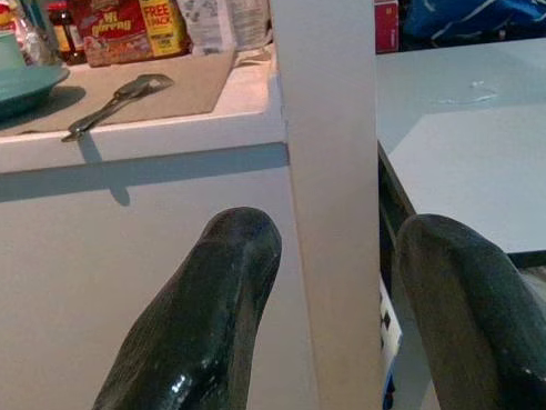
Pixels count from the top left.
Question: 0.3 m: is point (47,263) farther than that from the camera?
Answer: yes

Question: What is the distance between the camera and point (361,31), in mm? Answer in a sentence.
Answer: Seen from the camera, point (361,31) lies at a depth of 398 mm.

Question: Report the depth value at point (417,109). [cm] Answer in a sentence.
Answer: The distance between the lens and point (417,109) is 60.5 cm.

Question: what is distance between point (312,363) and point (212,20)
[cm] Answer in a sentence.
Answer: The estimated distance from point (212,20) to point (312,363) is 53.1 cm.

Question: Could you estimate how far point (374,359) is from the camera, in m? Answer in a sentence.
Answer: In this image, the depth of point (374,359) is roughly 0.620 m.

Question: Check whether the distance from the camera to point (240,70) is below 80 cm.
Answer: yes

